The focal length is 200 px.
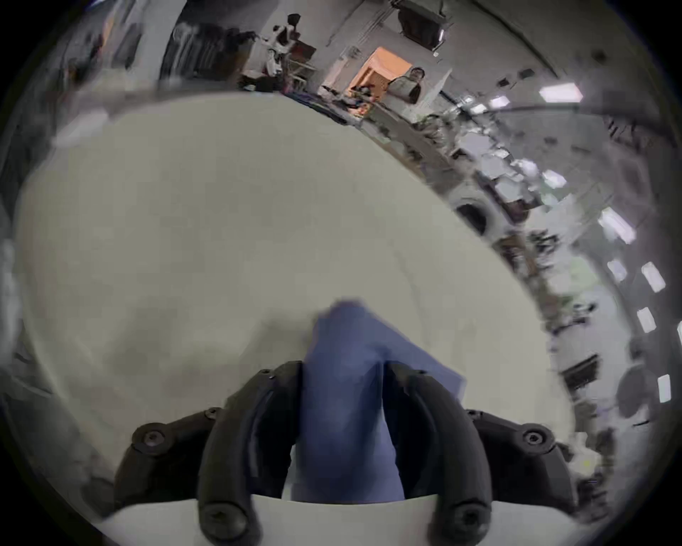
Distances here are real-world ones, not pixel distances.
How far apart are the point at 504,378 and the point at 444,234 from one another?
449mm

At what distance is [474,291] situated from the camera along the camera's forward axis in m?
0.471

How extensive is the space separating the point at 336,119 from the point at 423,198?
471 mm

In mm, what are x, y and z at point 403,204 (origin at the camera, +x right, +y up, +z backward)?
(165, 182, -499)

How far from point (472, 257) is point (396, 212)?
1.318 ft

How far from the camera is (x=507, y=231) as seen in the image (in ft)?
4.168

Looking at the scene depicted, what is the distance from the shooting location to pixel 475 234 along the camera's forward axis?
91.2 cm

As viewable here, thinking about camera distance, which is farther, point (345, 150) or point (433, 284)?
point (345, 150)

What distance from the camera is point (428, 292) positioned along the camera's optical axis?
33.1 centimetres

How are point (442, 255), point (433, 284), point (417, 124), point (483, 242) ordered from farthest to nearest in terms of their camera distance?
point (417, 124)
point (483, 242)
point (442, 255)
point (433, 284)

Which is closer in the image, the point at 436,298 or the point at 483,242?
the point at 436,298

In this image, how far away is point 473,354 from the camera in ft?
1.031

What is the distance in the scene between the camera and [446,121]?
1.137 metres

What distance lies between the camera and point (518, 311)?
66.5 cm

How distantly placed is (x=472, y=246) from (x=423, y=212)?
0.345 meters

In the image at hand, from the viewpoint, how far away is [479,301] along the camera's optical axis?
0.459 meters

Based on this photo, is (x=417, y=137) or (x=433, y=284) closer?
(x=433, y=284)

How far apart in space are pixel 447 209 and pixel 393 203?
1.747 ft

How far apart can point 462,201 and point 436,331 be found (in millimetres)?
1418

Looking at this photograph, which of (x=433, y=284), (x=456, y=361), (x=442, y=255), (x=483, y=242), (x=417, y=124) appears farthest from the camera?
(x=417, y=124)

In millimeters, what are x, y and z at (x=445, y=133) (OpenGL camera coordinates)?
(803, 1080, -1179)

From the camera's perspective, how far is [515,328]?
0.544 meters

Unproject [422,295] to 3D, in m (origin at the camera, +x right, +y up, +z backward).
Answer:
(0.135, -0.037, -0.317)
